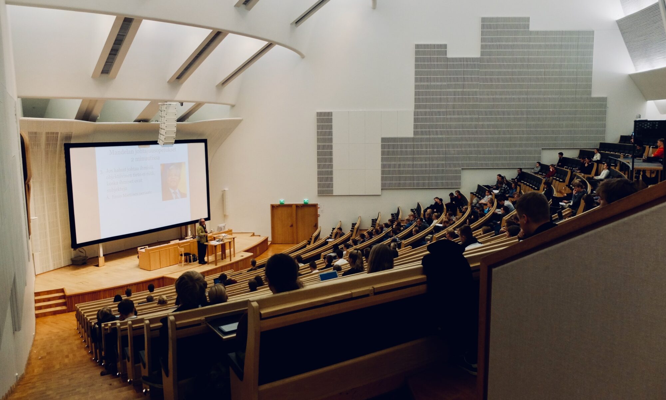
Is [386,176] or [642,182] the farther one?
[386,176]

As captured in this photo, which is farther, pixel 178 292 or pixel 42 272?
pixel 42 272

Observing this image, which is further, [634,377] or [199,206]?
[199,206]

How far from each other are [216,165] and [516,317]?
13.1m

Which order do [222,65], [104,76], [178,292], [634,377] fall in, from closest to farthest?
1. [634,377]
2. [178,292]
3. [104,76]
4. [222,65]

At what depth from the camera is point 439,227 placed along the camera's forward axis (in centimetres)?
845

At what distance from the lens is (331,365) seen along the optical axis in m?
2.34

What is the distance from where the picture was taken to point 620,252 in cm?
137

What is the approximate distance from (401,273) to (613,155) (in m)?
11.1

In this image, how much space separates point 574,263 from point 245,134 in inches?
508

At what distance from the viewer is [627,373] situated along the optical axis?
138 cm

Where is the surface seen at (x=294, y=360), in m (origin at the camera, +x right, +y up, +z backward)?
(-0.18, -0.77, -2.28)

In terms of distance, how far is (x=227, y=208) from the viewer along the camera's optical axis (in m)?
14.1

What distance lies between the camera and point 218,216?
14086mm

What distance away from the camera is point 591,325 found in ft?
4.74

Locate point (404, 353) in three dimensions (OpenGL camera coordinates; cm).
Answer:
(38, -81, -250)

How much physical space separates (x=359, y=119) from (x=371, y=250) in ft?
35.2

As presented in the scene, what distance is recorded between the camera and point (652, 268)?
1.31 metres

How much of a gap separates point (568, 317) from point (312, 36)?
41.6 feet

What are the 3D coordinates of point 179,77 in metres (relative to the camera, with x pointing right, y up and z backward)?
(-3.43, 2.73, -10.59)

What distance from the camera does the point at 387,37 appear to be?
13.2 metres

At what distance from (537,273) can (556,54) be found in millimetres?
13567

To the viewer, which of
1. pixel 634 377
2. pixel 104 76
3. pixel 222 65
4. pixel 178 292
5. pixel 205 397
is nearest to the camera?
pixel 634 377
